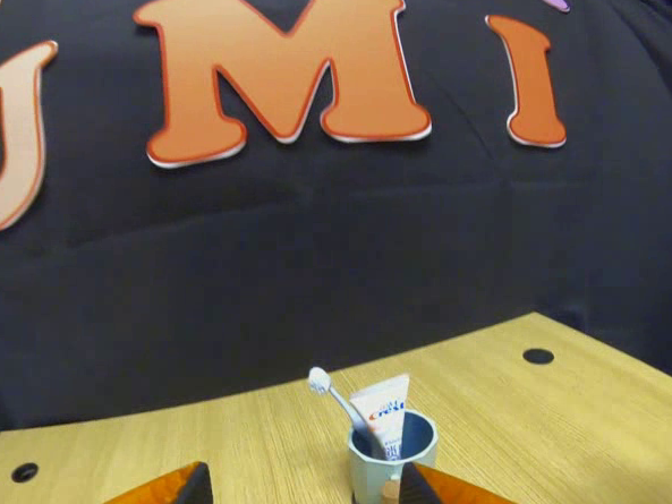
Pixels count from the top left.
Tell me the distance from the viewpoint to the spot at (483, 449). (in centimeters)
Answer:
approx. 38.4 centimeters
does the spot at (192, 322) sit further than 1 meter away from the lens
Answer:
nope
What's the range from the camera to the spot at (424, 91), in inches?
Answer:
approx. 18.4 inches
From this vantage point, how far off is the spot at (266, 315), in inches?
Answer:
approx. 20.1 inches
